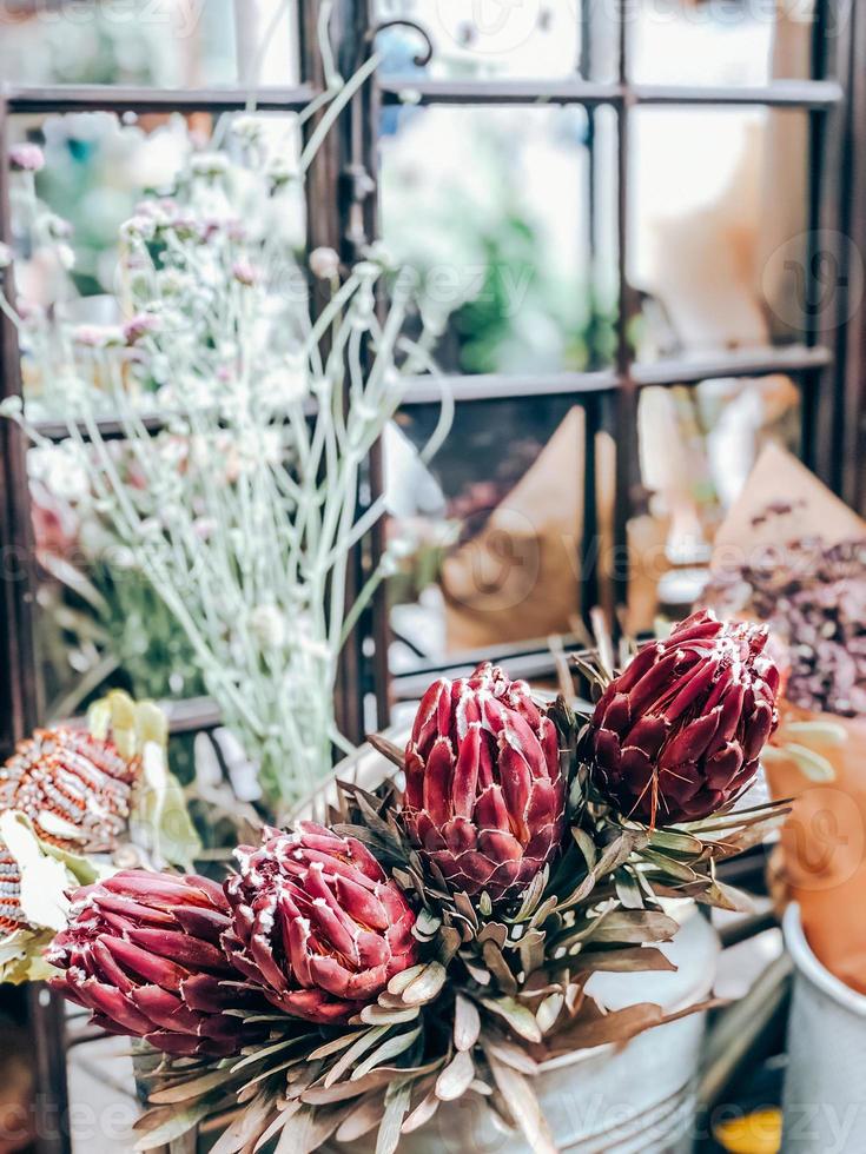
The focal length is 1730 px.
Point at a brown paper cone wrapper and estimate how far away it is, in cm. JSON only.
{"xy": [522, 554], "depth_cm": 135.8}
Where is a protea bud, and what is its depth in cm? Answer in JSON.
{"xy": [483, 782], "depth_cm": 89.1}
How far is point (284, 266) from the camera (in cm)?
123.2
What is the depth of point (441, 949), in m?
0.921
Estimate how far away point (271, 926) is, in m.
0.863
